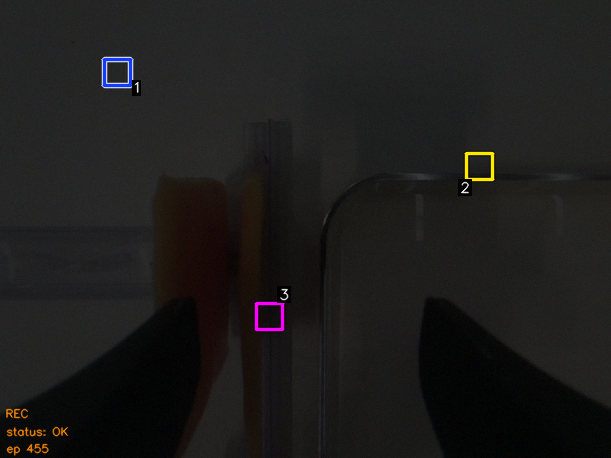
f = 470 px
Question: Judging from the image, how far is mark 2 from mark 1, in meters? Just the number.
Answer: 0.174

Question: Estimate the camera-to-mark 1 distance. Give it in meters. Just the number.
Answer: 0.218

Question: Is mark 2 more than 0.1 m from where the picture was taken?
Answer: Yes.

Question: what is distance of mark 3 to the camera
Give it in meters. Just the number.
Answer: 0.226

